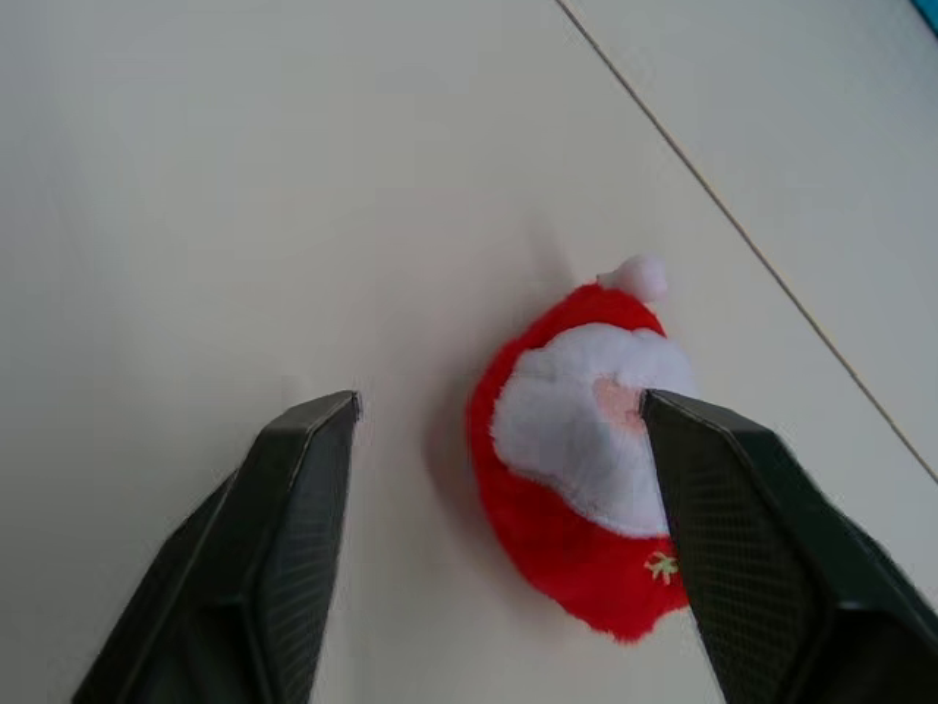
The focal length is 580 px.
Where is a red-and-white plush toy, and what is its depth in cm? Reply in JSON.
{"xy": [578, 455], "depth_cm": 11.5}
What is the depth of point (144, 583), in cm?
6.0
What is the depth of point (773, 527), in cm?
6.2
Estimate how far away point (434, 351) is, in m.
0.141
